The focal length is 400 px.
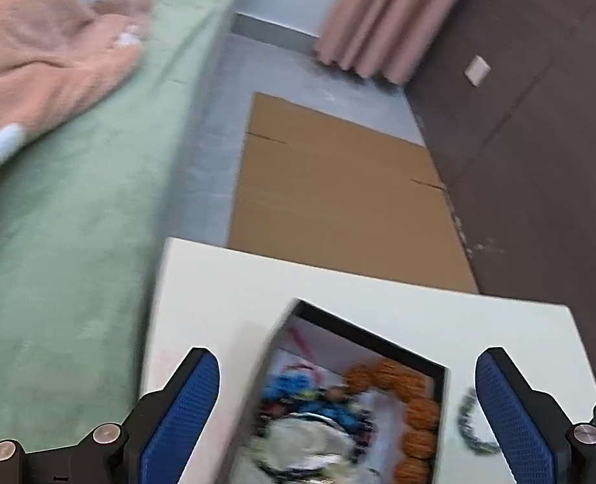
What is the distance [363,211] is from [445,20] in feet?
3.31

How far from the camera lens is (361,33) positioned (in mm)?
1342

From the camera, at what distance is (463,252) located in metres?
1.10

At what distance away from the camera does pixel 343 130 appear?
128.3 centimetres

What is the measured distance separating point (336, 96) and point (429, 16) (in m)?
0.49

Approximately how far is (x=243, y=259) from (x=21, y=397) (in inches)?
7.20

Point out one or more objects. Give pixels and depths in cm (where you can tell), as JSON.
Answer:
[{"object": "green sheet", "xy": [82, 208], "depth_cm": 26.9}, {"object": "open black jewelry box", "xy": [431, 447], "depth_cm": 18.1}, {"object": "white table", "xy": [225, 286], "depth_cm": 27.0}, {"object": "dark bead bracelet", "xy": [475, 426]}]

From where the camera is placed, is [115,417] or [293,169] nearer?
[115,417]

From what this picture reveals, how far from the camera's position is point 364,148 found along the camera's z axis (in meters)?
1.26

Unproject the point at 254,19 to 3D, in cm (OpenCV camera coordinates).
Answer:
(-20.1, -90.4, 144.0)

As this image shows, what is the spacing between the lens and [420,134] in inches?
57.50

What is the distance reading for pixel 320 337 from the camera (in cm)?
22.8

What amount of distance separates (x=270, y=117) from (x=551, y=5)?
3.080 feet

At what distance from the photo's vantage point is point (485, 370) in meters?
0.10

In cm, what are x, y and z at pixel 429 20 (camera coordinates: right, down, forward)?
(48.5, -86.7, 131.0)

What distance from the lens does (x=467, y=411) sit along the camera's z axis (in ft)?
0.87

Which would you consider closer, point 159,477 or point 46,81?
point 159,477

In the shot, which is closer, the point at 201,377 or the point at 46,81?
the point at 201,377
